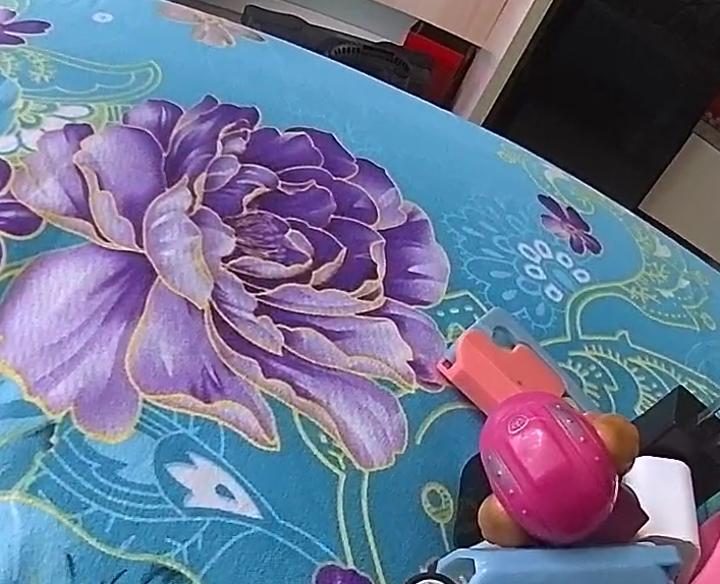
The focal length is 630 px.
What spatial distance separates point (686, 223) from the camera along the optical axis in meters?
1.290

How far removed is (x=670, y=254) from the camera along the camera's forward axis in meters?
0.394

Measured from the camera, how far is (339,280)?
0.256 meters

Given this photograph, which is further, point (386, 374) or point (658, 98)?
point (658, 98)

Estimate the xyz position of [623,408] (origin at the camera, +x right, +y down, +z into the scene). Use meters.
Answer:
(0.125, 0.050, 0.273)

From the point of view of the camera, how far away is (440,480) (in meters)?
0.203

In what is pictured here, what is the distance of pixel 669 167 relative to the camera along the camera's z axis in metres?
1.227

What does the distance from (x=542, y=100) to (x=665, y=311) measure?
38.49 inches

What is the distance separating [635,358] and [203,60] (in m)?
0.295

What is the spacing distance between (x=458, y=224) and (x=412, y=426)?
13.3 cm

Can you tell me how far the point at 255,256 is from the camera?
24.7 centimetres

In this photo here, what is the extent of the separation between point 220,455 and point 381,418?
5.9cm

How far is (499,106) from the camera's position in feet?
4.327

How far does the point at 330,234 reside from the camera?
0.274 meters

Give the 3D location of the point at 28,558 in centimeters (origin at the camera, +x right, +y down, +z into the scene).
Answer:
(-8.6, 6.5, 13.3)

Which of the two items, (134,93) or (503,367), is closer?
(503,367)

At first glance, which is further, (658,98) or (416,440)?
(658,98)

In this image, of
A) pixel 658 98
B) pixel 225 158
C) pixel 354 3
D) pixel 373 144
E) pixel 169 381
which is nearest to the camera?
pixel 169 381

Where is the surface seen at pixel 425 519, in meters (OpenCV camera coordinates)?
(0.022, 0.072, 0.190)

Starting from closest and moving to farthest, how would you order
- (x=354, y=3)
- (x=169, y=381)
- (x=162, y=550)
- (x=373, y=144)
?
(x=162, y=550), (x=169, y=381), (x=373, y=144), (x=354, y=3)

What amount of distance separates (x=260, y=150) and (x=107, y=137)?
7.4 cm

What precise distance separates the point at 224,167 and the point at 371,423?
14.3 cm

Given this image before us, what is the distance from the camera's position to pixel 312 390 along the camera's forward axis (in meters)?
0.209
